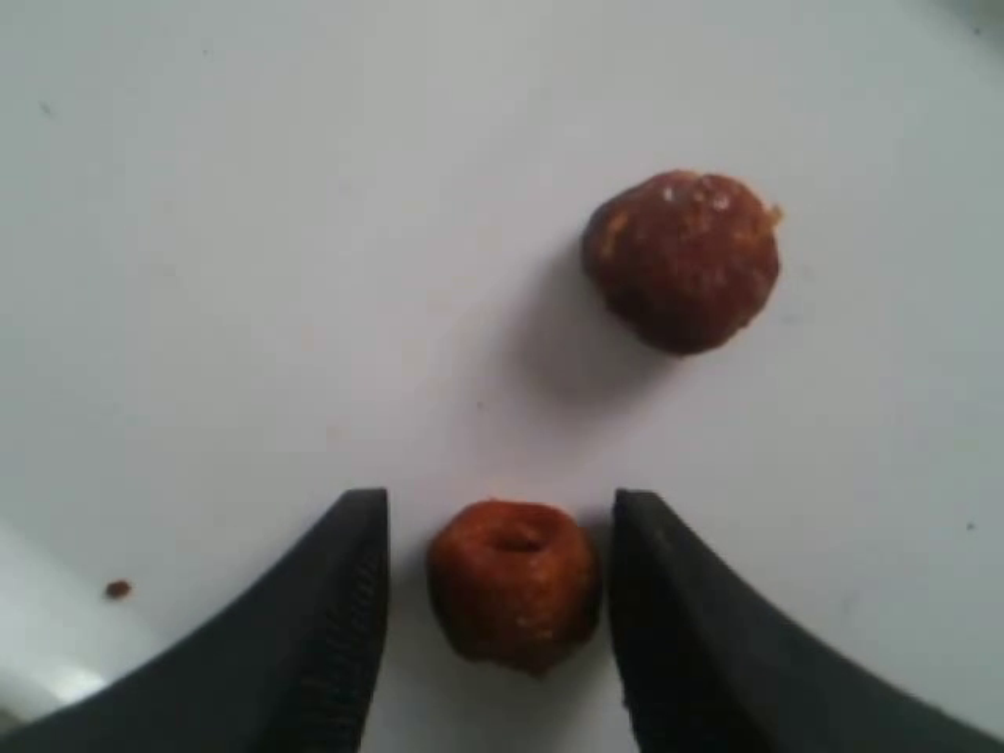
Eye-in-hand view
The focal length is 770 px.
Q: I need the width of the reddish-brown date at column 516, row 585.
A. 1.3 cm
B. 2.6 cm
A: B
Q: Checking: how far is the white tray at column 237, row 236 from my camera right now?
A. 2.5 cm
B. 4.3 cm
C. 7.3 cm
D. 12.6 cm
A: D
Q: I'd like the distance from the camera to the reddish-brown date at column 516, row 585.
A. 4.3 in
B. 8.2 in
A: A
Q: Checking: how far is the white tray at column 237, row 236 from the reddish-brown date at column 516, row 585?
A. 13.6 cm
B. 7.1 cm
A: B
